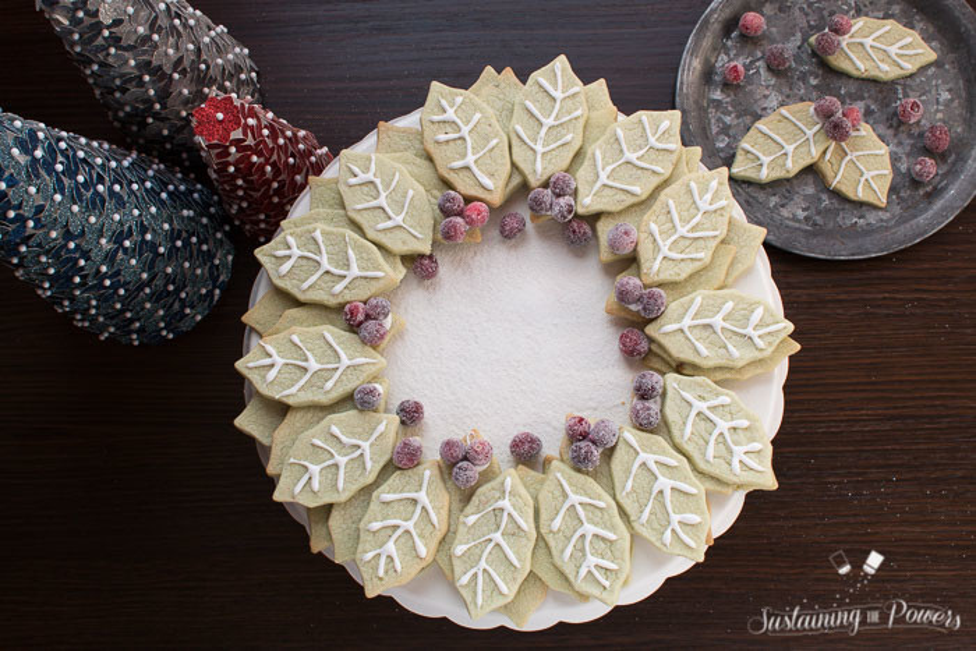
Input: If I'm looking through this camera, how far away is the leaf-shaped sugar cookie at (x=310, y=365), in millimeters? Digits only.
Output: 584
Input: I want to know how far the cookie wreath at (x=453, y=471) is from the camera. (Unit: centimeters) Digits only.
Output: 57.4
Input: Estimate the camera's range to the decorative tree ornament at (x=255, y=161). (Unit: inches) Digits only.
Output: 23.5
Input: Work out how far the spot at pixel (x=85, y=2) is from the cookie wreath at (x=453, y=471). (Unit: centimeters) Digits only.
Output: 30.5
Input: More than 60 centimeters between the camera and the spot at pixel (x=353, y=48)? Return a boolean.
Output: true
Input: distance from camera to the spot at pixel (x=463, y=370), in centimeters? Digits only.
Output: 60.2
